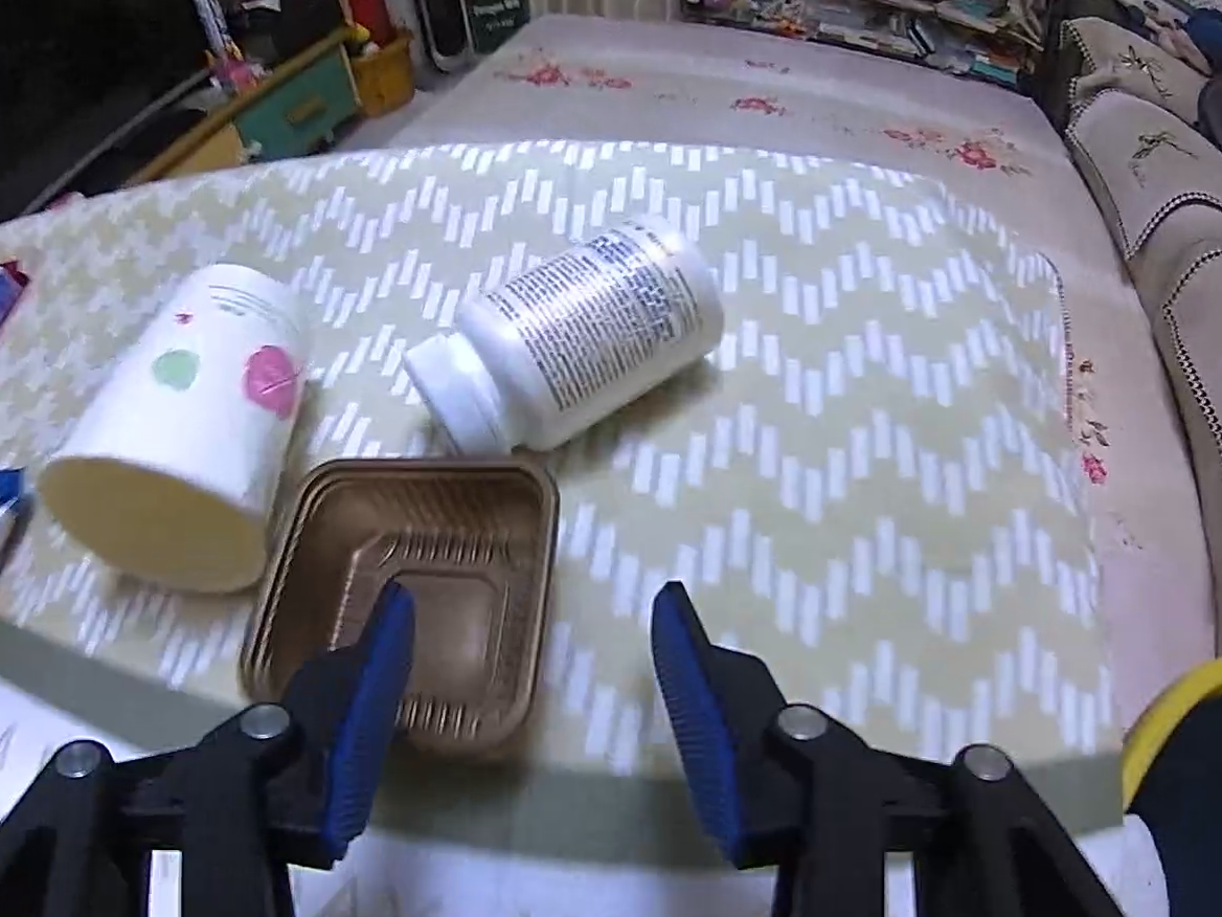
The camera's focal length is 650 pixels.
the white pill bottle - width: 0.044 meters
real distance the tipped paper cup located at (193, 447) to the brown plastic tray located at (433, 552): 0.066 meters
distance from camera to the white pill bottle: 0.158 meters
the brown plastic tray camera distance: 0.163 meters
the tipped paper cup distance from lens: 0.134 meters
